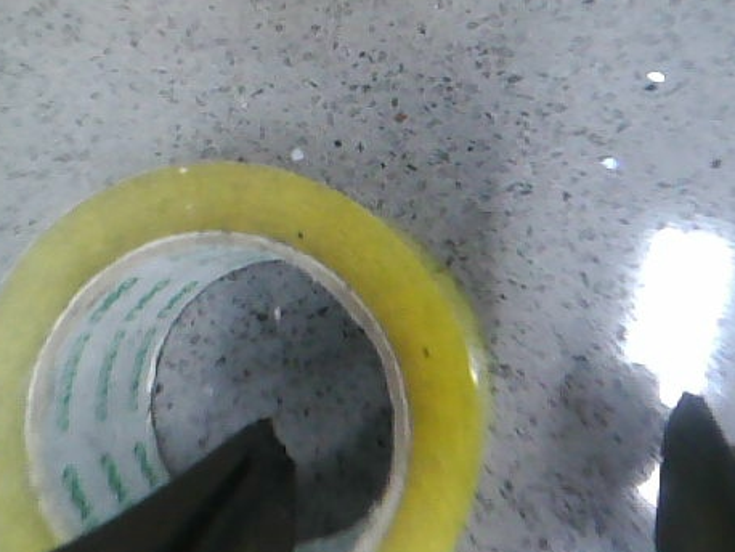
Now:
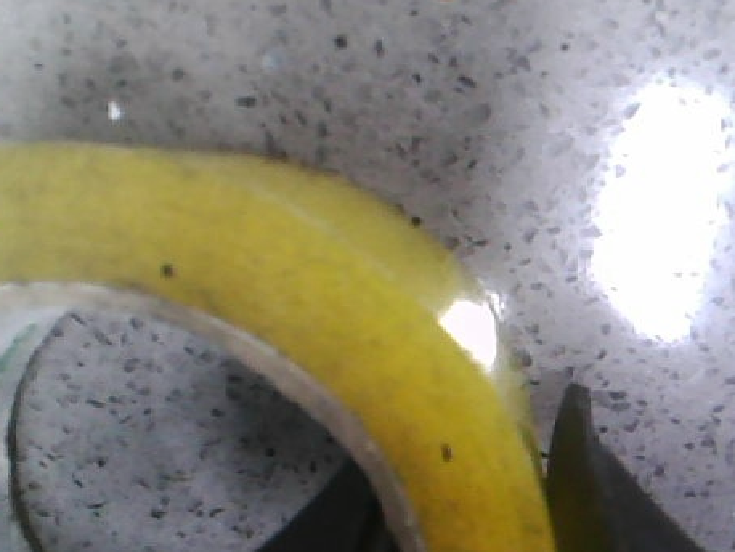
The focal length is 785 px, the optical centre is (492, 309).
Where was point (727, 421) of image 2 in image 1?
[572, 382]
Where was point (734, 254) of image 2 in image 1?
[574, 274]
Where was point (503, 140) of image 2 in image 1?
[433, 202]
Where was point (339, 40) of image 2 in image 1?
[337, 143]
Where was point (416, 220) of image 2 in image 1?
hidden
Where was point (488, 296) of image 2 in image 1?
hidden
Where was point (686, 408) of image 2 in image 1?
[546, 373]
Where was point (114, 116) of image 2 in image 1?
hidden
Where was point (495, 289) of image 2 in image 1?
hidden
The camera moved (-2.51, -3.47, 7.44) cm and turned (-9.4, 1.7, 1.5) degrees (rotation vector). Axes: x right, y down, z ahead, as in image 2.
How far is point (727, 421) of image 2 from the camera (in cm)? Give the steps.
In image 1: (572, 382)
Lens distortion: small
With the camera's turn undone = (572, 382) rotated by (9.4, -1.7, -1.5) degrees = (549, 251)
Shift in x = 549 - 727 = -178 px
Pixels from centre = 549 - 492 = 57 px
Depth = (focal length * move right - pixels from centre * move ahead) / shift = (785 * (-2.51) - 57 * 7.44) / (-178) = (-1970.35 - 424.08) / (-178) = -2394.43 / (-178) = 13.5 cm
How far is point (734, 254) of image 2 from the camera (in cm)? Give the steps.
In image 1: (574, 274)
Lens distortion: small
With the camera's turn undone = (574, 274) rotated by (9.4, -1.7, -1.5) degrees = (549, 141)
Shift in x = 549 - 734 = -185 px
Pixels from centre = 549 - 492 = 57 px
Depth = (focal length * move right - pixels from centre * move ahead) / shift = (785 * (-2.51) - 57 * 7.44) / (-185) = (-1970.35 - 424.08) / (-185) = -2394.43 / (-185) = 12.9 cm
